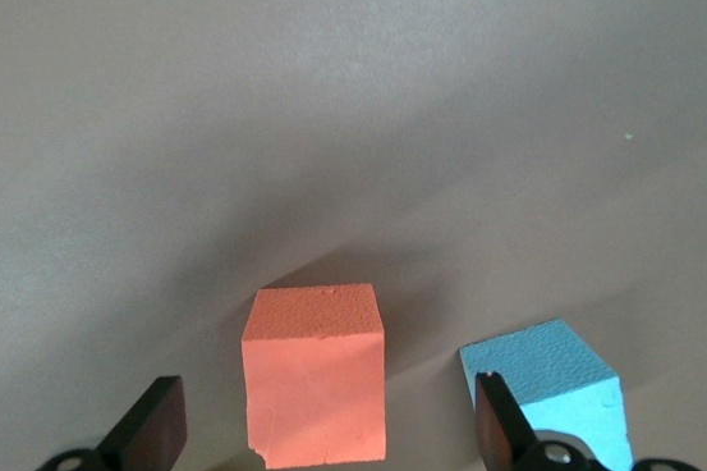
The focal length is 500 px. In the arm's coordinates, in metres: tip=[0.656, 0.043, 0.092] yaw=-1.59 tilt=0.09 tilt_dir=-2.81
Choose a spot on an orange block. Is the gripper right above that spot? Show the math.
Orange block: at (316, 378)
Going straight down, the gripper lands at: (333, 316)
Offset right in the picture: about -0.008 m
Offset up in the picture: about -0.021 m
Picture right, in the arm's axes = (cos(yaw), sin(yaw)) = (cos(-1.59), sin(-1.59)) = (-0.019, -1.000)
Picture up, in the arm's axes = (-sin(yaw), cos(yaw)) = (1.000, -0.019)
Move = offset right * picture right + offset up * picture up = -0.008 * (-0.019, -1.000) + (-0.021) * (1.000, -0.019) = (-0.021, 0.008) m
New position = tip + move = (0.656, 0.043) + (-0.021, 0.008) = (0.635, 0.051) m
Length of the move = sqrt((-0.021)^2 + 0.008^2) = 0.022 m
Lined up (within 0.02 m)? 0.022 >= 0.02, so no
